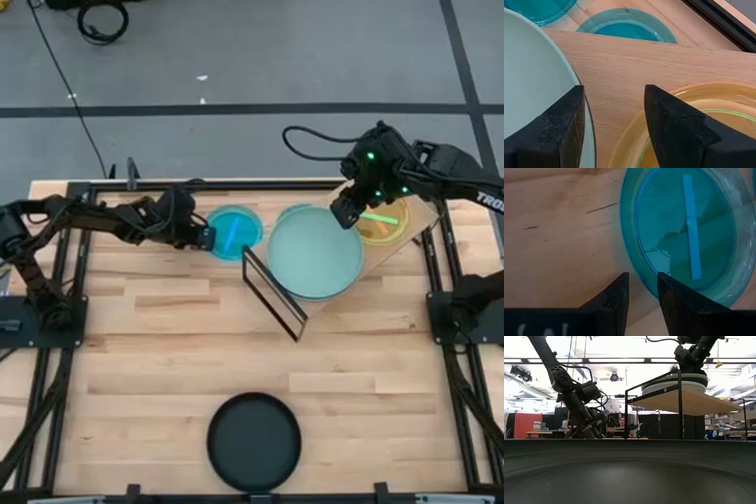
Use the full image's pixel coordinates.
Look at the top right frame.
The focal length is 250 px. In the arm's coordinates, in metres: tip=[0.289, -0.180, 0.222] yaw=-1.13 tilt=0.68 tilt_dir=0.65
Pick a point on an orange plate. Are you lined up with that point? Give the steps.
Orange plate: pixel (753, 124)
Going straight down, the gripper lands at: (626, 108)
Error right in the image ~ 0.089 m
Error up in the image ~ -0.011 m
Image right, in the arm's axes = (cos(yaw), sin(yaw)) = (cos(-1.13), sin(-1.13)) = (0.427, -0.904)
Image up, in the arm's axes = (-sin(yaw), cos(yaw)) = (0.904, 0.427)
Move = error right * image right + error up * image up = 0.089 * (0.427, -0.904) + (-0.011) * (0.904, 0.427) = (0.028, -0.085) m
Goal = tip + move = (0.289, -0.180) + (0.028, -0.085) = (0.317, -0.265) m
Distance to move = sqrt(0.028**2 + (-0.085)**2) = 0.089 m
Lined up (within 0.02 m)? 0.089 >= 0.02, so no
